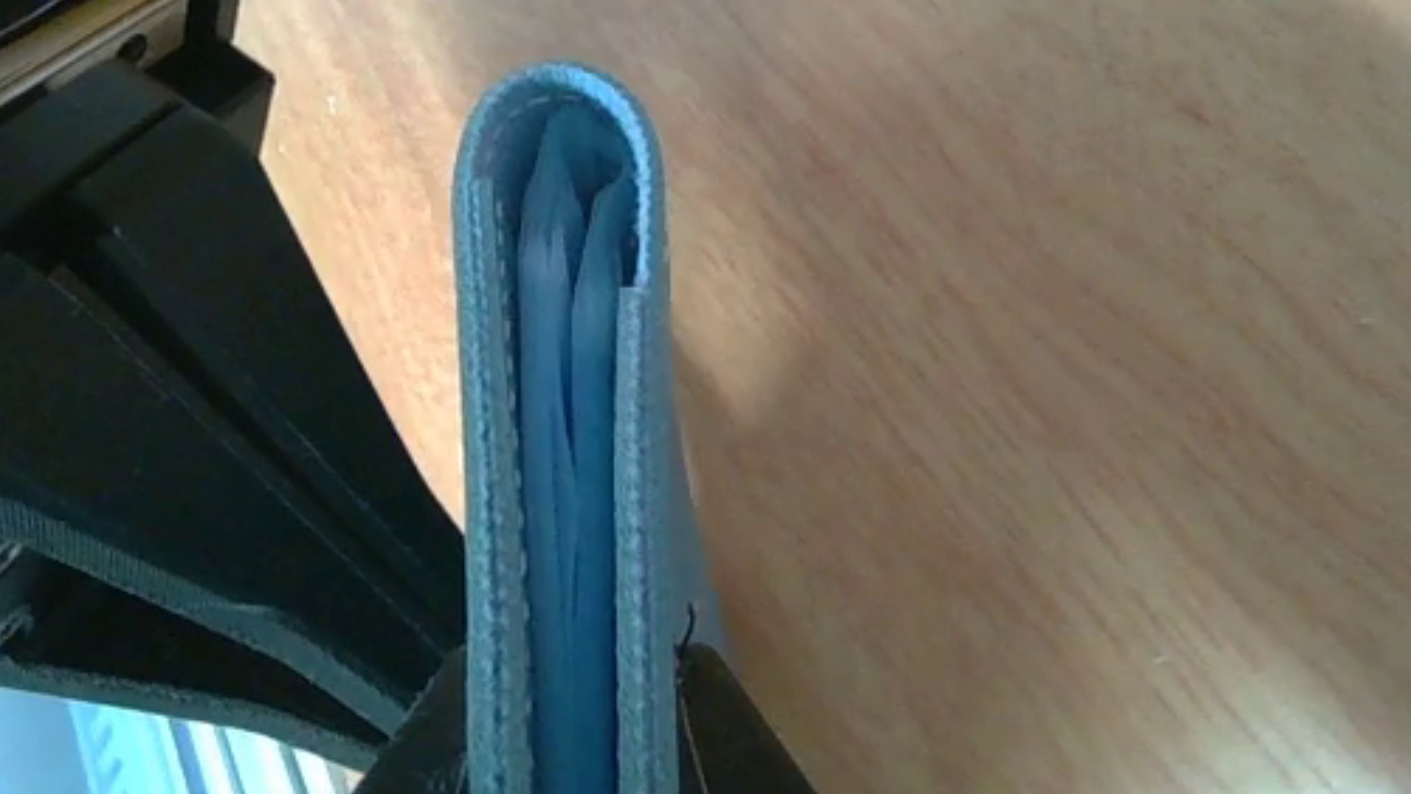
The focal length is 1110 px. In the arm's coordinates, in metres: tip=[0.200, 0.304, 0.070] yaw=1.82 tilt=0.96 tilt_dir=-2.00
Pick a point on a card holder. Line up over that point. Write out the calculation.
Card holder: at (587, 575)
Going straight down, the gripper lands at: (951, 616)
Gap right in the picture ≈ 0.015 m (measured parallel to the ground, though from here the point appears left of the landing spot)
Gap up in the picture ≈ 0.014 m
Picture right, in the arm's axes = (cos(yaw), sin(yaw)) = (cos(1.82), sin(1.82)) = (-0.247, 0.969)
Picture up, in the arm's axes = (-sin(yaw), cos(yaw)) = (-0.969, -0.247)
Move = gap right × picture right + gap up × picture up = 0.015 × (-0.247, 0.969) + 0.014 × (-0.969, -0.247) = (-0.017, 0.011) m
New position = tip + move = (0.200, 0.304) + (-0.017, 0.011) = (0.183, 0.315) m
Length of the move = √((-0.017)² + 0.011²) = 0.02025 m
Lined up already (within 0.02 m)? 0.02025 ≥ 0.02, so no
